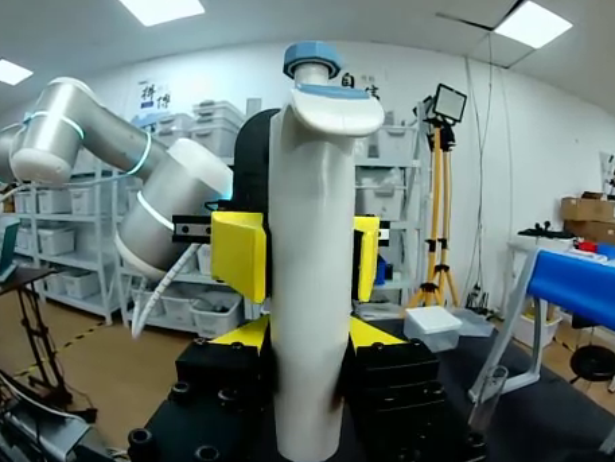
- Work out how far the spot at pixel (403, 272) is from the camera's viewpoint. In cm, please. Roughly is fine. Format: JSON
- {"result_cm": 213}
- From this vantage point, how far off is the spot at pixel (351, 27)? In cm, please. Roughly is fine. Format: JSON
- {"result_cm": 201}
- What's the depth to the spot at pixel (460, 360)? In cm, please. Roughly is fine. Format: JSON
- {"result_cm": 50}
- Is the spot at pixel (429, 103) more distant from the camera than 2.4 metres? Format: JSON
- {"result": false}
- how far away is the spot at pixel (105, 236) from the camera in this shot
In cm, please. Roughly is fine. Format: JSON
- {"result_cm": 222}
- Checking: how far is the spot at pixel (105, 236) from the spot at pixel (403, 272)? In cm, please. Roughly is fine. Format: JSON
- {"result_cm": 269}
